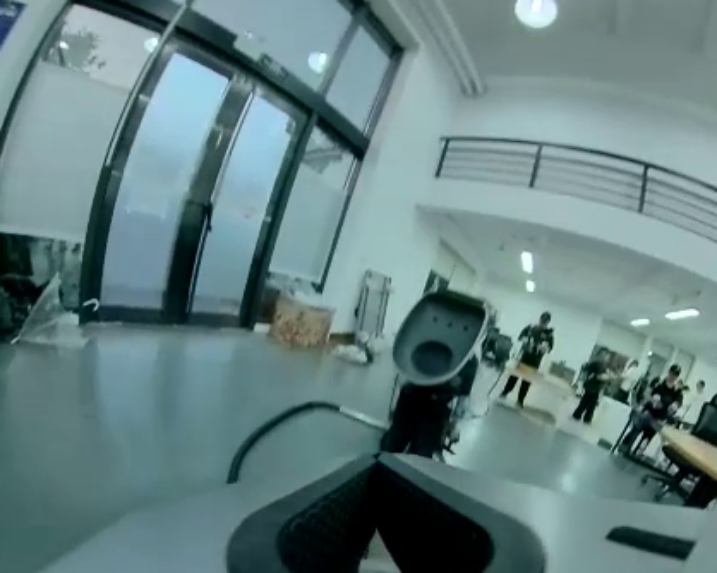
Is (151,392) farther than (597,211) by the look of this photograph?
No

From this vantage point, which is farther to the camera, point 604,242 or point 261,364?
point 604,242

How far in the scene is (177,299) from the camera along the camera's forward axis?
2.160 metres

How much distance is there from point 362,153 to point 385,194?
61.6 cm

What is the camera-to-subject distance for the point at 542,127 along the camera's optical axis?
10.599ft

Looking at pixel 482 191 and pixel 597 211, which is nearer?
pixel 597 211

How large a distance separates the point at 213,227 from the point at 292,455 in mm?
2074

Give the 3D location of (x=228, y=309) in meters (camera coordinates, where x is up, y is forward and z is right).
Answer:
(-0.212, 2.573, -1.343)

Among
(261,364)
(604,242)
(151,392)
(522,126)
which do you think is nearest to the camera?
(151,392)

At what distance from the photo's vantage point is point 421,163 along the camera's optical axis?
3.869m

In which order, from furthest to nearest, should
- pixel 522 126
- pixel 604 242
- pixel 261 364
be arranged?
pixel 522 126
pixel 604 242
pixel 261 364

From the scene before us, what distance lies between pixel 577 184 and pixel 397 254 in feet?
9.191

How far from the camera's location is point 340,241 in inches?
133.10

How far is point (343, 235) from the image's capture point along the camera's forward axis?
3363 millimetres

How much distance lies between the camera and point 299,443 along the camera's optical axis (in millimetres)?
1209

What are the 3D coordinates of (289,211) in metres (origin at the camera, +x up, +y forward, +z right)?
(0.830, 2.853, -0.762)

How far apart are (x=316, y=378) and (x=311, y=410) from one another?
49.8cm

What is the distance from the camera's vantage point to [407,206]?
3908mm

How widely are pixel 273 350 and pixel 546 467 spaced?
8.418 ft

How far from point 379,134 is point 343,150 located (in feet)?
1.821

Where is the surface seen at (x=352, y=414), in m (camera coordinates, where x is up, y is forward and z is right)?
(-0.861, 1.625, -0.049)

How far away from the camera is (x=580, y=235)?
2.700m

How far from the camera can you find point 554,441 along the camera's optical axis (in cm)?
188.7
